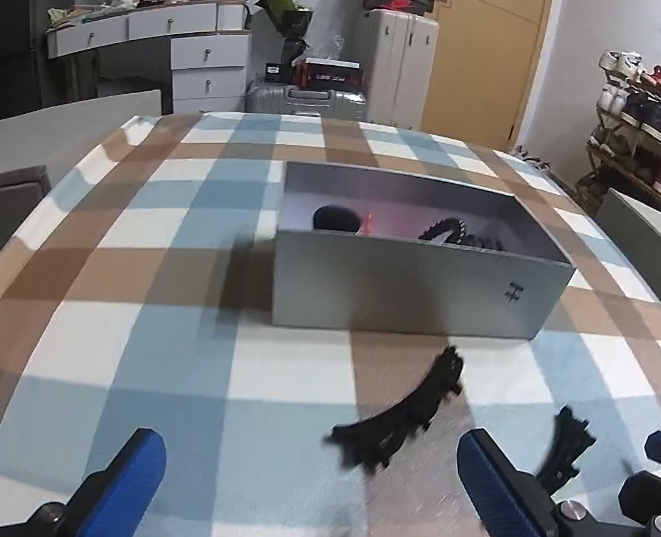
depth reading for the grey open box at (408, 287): 0.199 meters
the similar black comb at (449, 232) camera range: 0.240 meters
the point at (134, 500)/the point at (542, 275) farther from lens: the point at (542, 275)
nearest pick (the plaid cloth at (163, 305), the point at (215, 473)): the point at (215, 473)
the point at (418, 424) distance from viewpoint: 0.163 meters
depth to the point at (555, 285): 0.204 meters
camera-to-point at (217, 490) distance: 0.130 meters
